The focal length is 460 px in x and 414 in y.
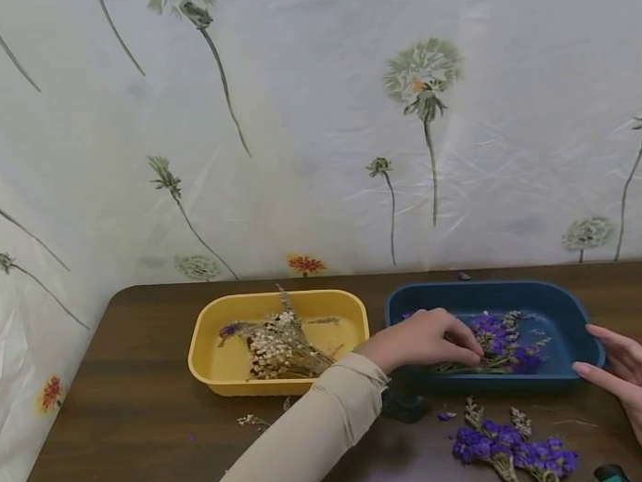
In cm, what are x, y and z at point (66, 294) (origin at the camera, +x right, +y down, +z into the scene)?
(-40.1, 9.5, 68.6)

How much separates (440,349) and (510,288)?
22.1cm

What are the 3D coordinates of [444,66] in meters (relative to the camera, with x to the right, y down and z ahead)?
(0.133, -0.210, 0.526)

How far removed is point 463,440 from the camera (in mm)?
540

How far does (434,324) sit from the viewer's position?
52.0 cm

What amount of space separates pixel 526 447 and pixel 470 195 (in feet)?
1.125

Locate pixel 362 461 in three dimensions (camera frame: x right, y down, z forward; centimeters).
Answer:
(4.8, 28.9, 54.2)

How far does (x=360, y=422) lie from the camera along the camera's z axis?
452 mm

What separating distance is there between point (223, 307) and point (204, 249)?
0.115m

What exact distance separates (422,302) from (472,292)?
2.96 inches

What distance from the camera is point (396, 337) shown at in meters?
0.493

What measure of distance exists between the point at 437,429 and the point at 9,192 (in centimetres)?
65.1

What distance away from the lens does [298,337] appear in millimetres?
616

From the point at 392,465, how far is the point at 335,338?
0.652ft

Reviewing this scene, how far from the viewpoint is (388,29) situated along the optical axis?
498 millimetres

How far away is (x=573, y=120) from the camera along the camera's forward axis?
1.908 ft

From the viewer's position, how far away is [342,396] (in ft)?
1.443

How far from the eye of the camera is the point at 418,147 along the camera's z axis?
2.000 feet
